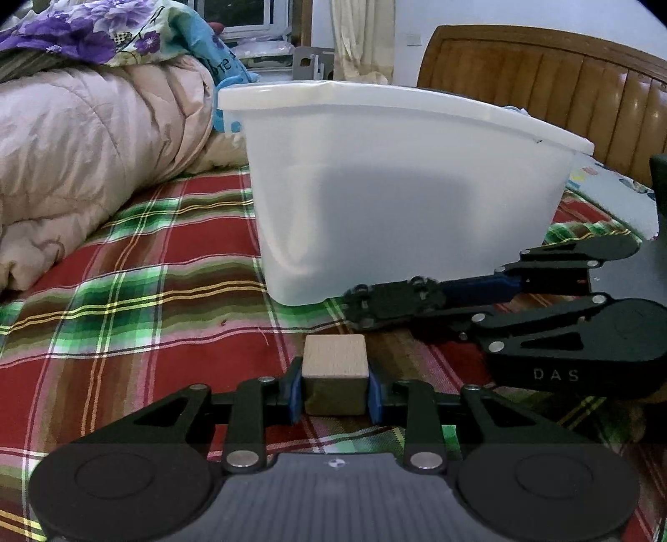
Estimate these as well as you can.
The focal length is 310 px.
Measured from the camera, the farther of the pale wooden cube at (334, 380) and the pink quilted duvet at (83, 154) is the pink quilted duvet.
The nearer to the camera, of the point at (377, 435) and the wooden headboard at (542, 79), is the point at (377, 435).
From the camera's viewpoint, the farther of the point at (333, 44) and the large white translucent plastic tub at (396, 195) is the point at (333, 44).
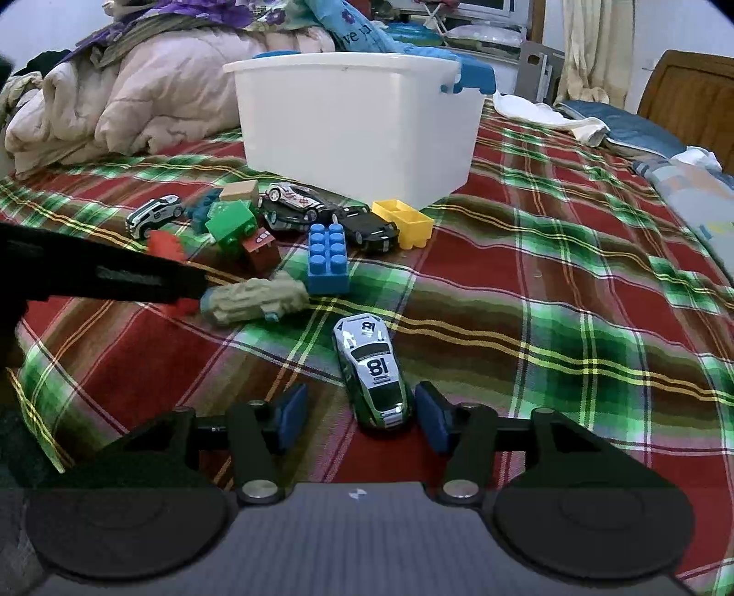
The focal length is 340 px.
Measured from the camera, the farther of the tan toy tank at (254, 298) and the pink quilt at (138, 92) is the pink quilt.
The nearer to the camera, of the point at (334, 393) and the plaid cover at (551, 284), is the point at (334, 393).
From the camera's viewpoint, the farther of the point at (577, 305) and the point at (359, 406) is the point at (577, 305).
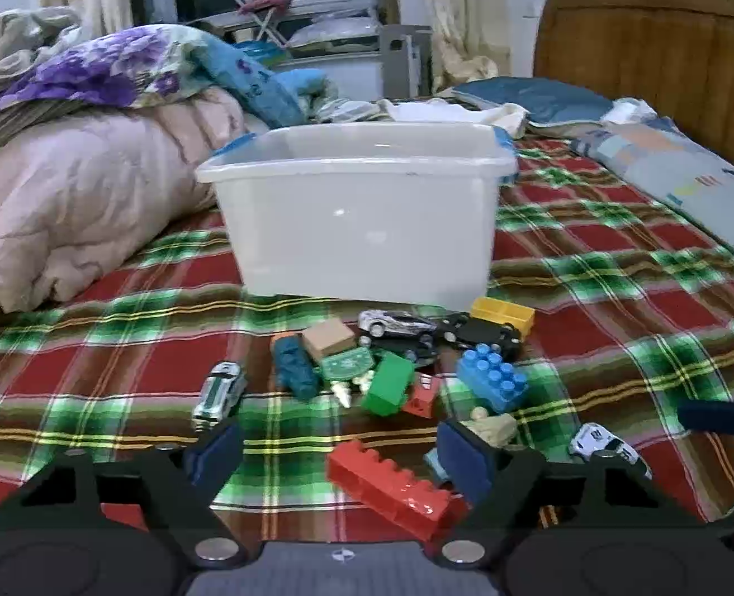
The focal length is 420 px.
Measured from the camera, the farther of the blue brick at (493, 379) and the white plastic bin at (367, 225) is the white plastic bin.
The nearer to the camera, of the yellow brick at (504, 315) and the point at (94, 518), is the point at (94, 518).
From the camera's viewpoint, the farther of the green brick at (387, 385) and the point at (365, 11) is the point at (365, 11).
